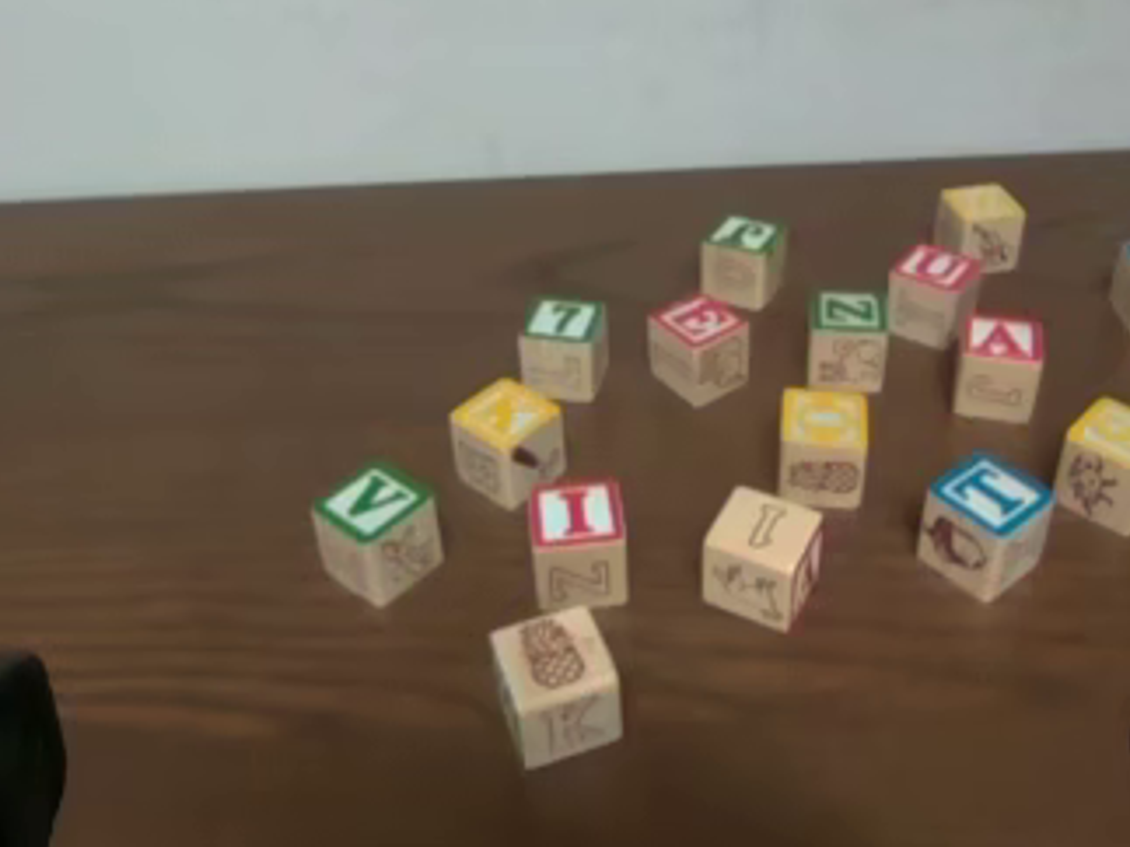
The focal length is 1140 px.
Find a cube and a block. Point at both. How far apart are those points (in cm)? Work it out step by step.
Cube: at (981, 540), depth ~ 35.9 cm
Block: at (764, 540), depth ~ 35.7 cm
Offset in the image plane ~ 6.9 cm
Depth offset = 35.9 - 35.7 = 0.2 cm
Distance = sqrt(offset in the image plane**2 + depth offset**2) = sqrt(6.9**2 + 0.2**2) = 6.9 cm
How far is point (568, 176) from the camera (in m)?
0.633
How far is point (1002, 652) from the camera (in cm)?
35.4
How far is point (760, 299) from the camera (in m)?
0.509
